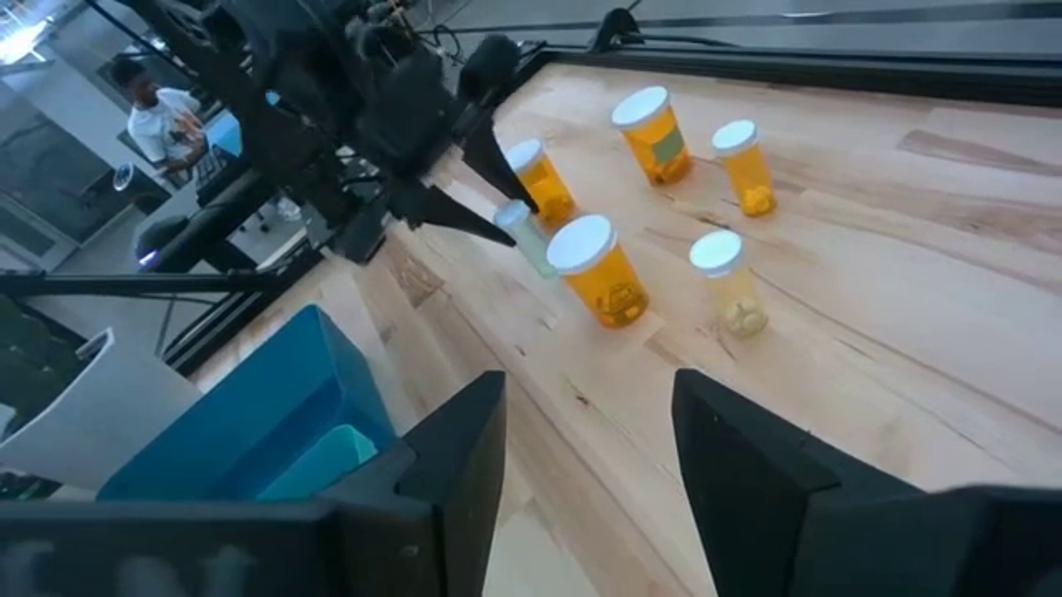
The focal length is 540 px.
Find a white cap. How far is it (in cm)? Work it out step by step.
Location: (584, 241)
Opposite edges: (554, 266), (608, 222)
Size in pixels = √((608 − 554)² + (266 − 222)²) = 70 px
True size ≈ 4.3 cm
Depth = focal length × true size / size in pixels = 540 × 4.3 / 70 = 33.2 cm
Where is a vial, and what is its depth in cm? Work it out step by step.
Location: (717, 259)
Opposite edges: (711, 291), (751, 277)
Size in pixels = √((751 − 711)² + (291 − 277)²) = 42 px
True size ≈ 2.2 cm
Depth = focal length × true size / size in pixels = 540 × 2.2 / 42 = 28.3 cm
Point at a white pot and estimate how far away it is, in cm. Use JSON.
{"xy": [126, 397], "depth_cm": 49.7}
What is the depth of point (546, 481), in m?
0.316
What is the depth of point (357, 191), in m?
0.752
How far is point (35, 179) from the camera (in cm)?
409.8
